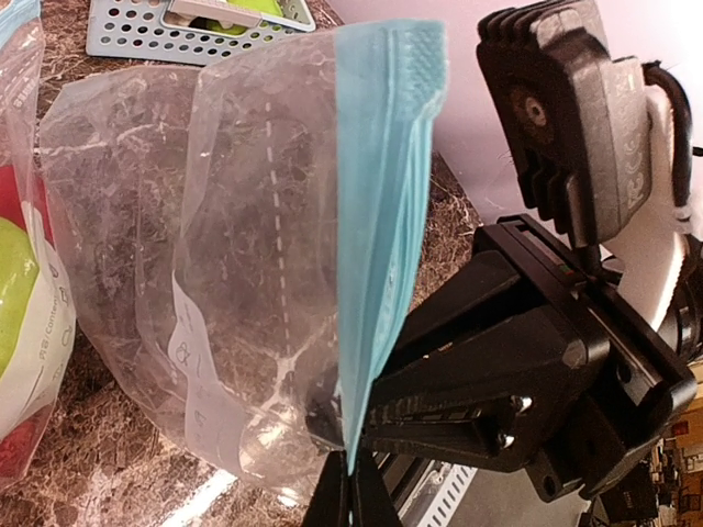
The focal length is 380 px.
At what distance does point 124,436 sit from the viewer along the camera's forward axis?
18.4 centimetres

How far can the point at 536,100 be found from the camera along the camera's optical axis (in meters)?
0.063

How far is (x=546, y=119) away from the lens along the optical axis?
6.4 cm

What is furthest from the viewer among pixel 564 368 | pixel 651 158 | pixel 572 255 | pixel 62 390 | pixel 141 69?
pixel 141 69

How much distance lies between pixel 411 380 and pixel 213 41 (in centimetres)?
32.6

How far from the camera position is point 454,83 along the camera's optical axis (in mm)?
543

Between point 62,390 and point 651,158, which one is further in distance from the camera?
point 62,390

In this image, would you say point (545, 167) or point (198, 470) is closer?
point (545, 167)

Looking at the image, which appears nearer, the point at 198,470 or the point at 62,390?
the point at 62,390

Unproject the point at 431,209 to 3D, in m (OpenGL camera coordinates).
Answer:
(0.114, 0.072, -0.473)

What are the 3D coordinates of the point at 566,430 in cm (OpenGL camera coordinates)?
(7.3, -5.4, -10.0)

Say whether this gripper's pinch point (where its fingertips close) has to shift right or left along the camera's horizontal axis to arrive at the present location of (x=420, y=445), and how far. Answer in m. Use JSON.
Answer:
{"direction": "right", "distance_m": 0.022}

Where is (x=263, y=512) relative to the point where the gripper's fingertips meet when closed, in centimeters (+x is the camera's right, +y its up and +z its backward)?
(-5.7, -11.6, -12.5)

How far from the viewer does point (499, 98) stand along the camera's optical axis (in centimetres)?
7.9

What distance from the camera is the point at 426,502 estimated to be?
30.3 centimetres

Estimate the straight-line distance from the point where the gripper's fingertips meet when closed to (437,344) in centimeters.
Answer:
4.5

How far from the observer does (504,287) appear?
0.109m

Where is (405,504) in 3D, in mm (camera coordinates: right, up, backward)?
(57, -214, -288)

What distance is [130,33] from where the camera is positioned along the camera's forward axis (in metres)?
0.236

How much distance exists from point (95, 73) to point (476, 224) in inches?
20.43

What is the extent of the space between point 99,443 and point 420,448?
0.607ft

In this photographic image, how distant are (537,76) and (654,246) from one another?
0.058 metres

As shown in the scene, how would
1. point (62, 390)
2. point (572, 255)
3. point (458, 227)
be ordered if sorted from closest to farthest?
1. point (572, 255)
2. point (62, 390)
3. point (458, 227)

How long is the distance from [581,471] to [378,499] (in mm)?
76

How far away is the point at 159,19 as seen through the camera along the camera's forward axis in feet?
0.768

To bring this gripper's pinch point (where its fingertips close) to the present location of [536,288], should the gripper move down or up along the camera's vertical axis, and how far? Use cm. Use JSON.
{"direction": "up", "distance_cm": 4.7}

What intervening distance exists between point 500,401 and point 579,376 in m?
0.028
